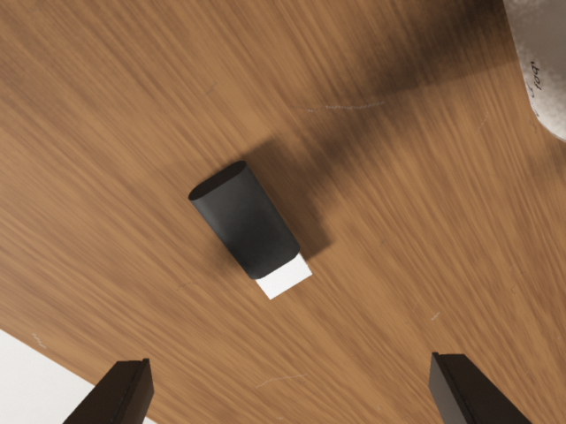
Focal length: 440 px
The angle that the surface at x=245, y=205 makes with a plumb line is 90°.
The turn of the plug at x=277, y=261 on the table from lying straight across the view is 62°.
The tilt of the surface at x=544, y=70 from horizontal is 83°.
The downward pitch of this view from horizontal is 59°.
